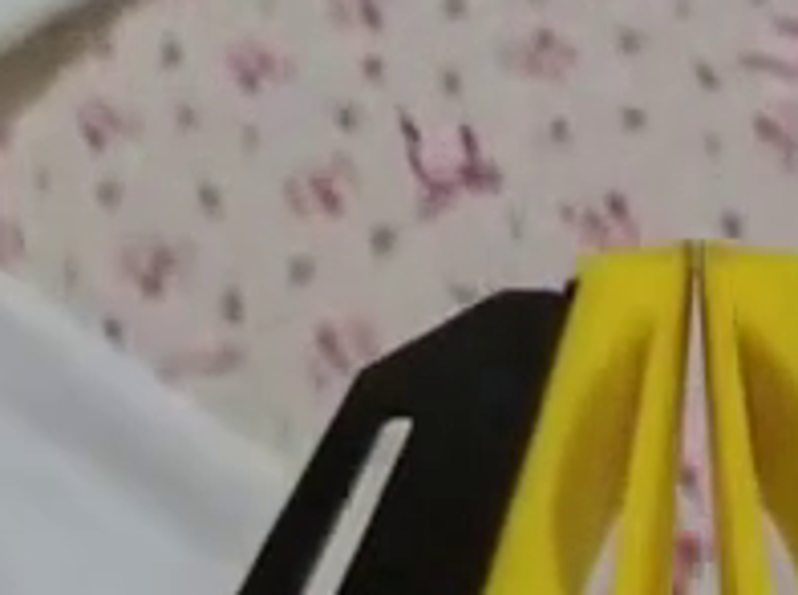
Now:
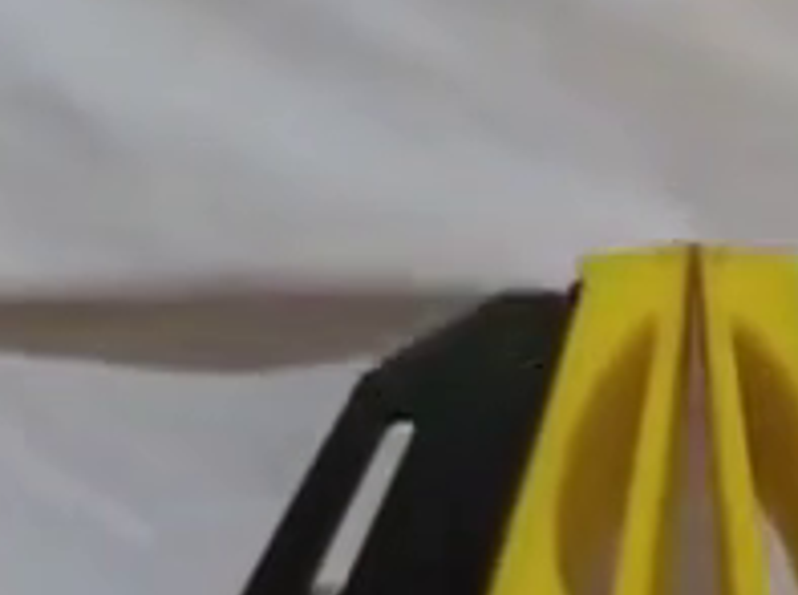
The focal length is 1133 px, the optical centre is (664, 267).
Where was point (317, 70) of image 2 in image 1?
out of view
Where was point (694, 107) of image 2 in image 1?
out of view
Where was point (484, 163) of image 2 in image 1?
out of view
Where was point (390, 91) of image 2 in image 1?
out of view
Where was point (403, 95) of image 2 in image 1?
out of view
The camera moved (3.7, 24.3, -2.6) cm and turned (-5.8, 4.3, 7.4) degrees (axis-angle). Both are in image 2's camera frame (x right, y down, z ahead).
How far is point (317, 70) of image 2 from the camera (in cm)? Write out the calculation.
Match in image 1: out of view, so can't triangulate
Depth ≈ 26.5 cm
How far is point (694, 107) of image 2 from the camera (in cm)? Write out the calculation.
Match in image 1: out of view, so can't triangulate
Depth ≈ 27.0 cm
